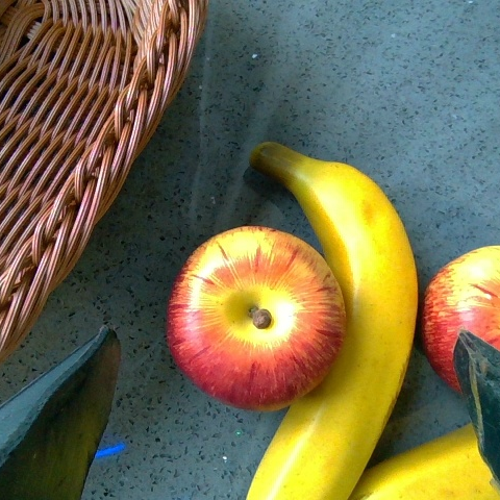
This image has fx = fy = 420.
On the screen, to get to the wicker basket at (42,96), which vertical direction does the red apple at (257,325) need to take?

up

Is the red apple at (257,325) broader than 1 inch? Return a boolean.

true

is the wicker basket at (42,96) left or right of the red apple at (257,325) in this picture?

left

